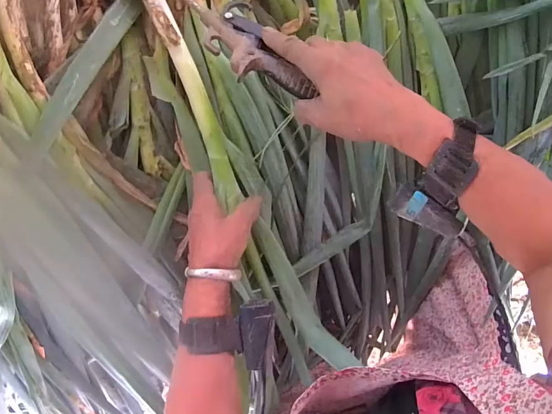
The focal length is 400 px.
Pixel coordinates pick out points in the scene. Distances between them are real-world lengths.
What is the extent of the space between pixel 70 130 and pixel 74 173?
4.8cm

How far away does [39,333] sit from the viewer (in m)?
0.405

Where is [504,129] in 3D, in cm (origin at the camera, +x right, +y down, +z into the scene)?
(31.2, -9.4, 46.0)

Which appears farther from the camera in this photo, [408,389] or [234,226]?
[234,226]

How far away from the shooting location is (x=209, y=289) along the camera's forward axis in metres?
0.367

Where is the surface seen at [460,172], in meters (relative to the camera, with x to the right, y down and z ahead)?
(0.146, -0.023, 0.286)

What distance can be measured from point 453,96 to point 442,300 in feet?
0.933

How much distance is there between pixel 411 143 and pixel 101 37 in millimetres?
338

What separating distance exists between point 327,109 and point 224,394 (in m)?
0.284

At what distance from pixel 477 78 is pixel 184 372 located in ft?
1.704

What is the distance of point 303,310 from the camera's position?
438 mm

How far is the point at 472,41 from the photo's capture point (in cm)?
46.5

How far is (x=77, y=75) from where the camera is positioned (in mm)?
359

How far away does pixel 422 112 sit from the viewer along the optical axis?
0.295 m

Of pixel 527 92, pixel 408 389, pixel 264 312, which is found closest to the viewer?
pixel 408 389

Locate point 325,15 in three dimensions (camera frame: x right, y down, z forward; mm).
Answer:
(70, -241, 461)

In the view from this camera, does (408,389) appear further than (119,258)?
No

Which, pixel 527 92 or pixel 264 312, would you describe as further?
pixel 527 92

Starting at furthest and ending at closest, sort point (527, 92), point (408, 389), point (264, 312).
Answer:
point (527, 92) → point (264, 312) → point (408, 389)

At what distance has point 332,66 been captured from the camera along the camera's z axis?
1.001ft

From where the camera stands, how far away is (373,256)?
0.565m

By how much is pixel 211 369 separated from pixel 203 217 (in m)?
0.151

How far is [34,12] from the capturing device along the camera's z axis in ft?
1.145
